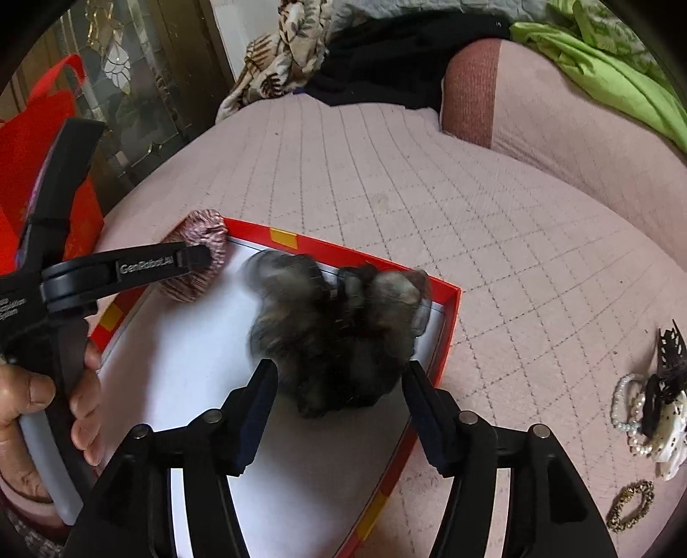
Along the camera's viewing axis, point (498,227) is 21.3 centimetres out.
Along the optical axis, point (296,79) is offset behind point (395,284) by 35.9 centimetres.
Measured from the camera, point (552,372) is 13.4 centimetres away.
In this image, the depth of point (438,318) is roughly 16.4 centimetres.
